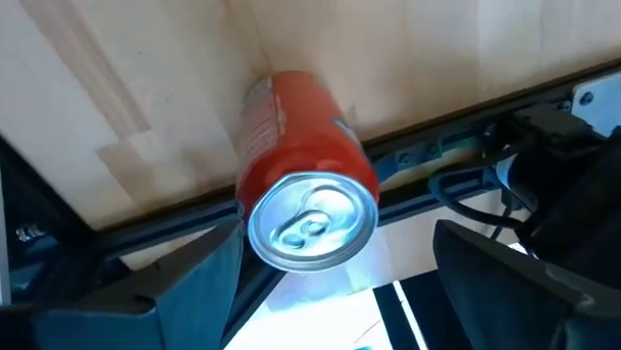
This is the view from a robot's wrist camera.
Where along the depth axis is the red soda can at (309,189), counting from the camera? In centimetres, please. Number only.
14.9

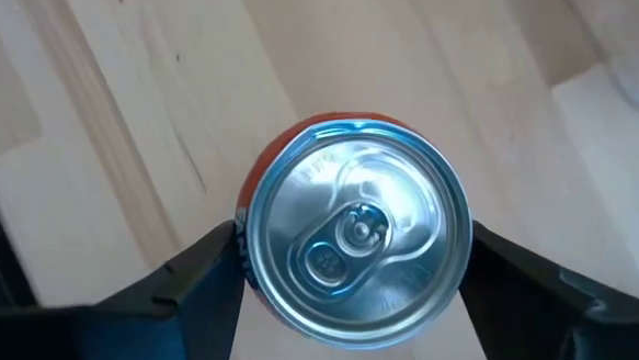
Where along the depth axis is the red can at (354,237), counting from the camera? In centimetres, please. Number only.
9.2

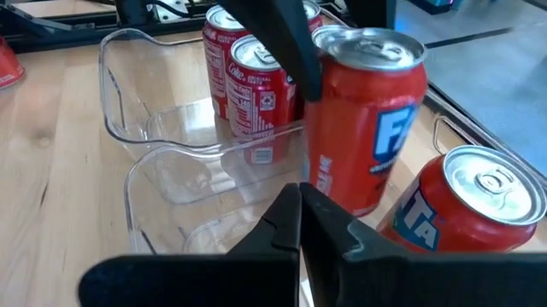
Where along the depth axis is the spot at pixel (466,37), counting from the camera? In centimetres, please. Number only.
230.5

